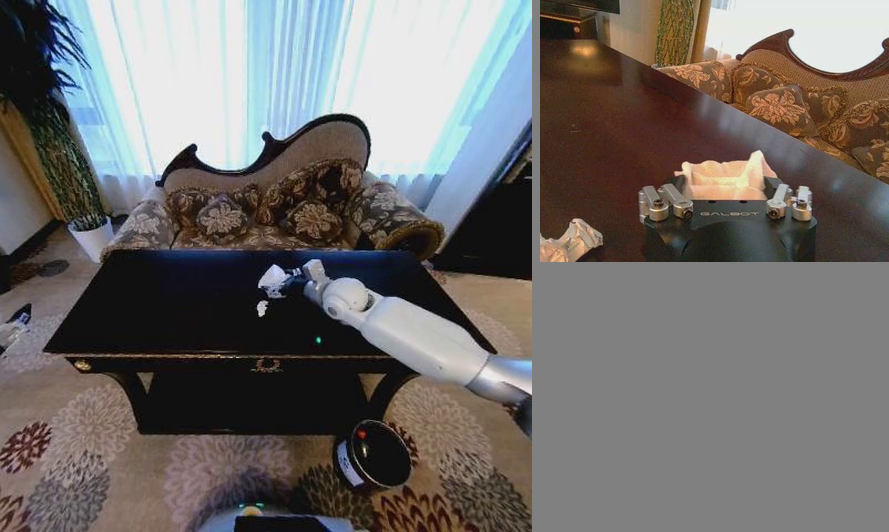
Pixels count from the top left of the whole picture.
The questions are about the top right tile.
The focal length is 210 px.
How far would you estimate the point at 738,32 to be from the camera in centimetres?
225.5

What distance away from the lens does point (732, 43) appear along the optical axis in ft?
7.675

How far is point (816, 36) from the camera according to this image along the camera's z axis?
1.423 meters

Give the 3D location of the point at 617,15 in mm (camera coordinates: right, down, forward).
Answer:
(-976, -1205, 2171)

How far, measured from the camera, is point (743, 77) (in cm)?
139.8

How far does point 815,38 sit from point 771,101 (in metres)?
0.625

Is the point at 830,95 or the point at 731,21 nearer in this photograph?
the point at 830,95

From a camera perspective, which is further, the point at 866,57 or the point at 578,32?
the point at 578,32

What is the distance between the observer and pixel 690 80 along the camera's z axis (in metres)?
1.194

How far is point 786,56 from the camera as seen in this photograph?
1.462 meters

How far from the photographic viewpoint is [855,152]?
1.008m

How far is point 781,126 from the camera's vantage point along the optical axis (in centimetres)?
108.6

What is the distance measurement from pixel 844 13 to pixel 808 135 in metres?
0.819

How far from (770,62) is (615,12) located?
4.884ft

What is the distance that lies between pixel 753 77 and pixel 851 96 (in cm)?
56.4

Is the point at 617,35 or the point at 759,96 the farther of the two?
the point at 617,35

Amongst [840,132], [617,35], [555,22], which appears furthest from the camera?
[617,35]

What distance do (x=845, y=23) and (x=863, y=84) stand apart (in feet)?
1.281

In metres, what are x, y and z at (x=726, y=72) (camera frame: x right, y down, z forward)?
(0.099, -0.411, 1.437)

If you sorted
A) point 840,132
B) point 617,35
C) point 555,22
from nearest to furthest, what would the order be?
point 840,132 < point 555,22 < point 617,35

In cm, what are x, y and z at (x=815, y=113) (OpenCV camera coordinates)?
(59.0, -11.2, 121.7)

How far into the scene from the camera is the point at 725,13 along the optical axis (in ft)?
7.545

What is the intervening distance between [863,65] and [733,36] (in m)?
1.406
